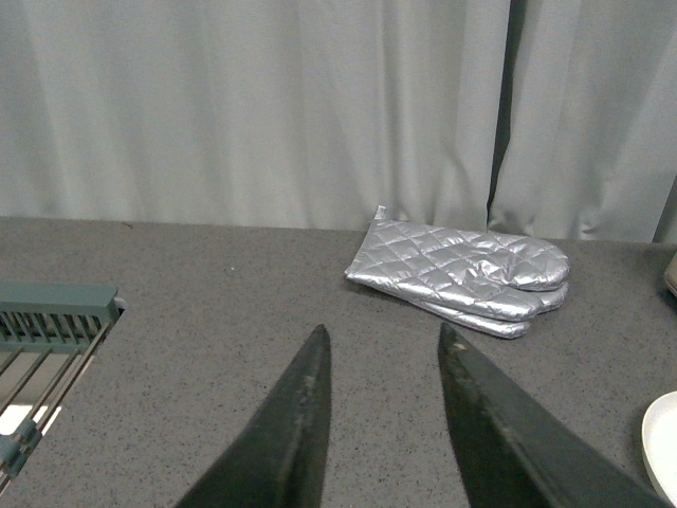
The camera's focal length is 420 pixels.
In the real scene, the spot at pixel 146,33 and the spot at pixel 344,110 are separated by twenty-six centimetres, point to point.
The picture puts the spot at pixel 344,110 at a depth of fifty-five centimetres.
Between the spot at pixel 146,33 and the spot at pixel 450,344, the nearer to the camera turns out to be the spot at pixel 450,344.
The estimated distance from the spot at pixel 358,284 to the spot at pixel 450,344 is forty-five centimetres.
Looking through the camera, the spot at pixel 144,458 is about thirty-four centimetres away.
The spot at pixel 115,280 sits fifty-three centimetres from the camera.
